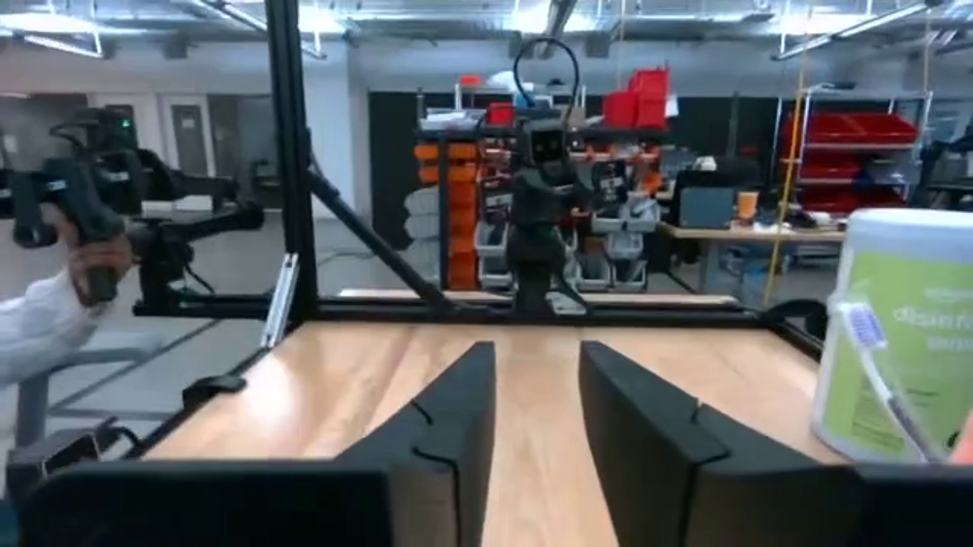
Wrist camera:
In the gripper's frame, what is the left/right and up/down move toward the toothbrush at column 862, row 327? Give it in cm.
Go 23.4 cm to the right and 8.9 cm down.
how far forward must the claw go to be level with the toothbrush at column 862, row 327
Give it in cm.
Around 19.1 cm forward.
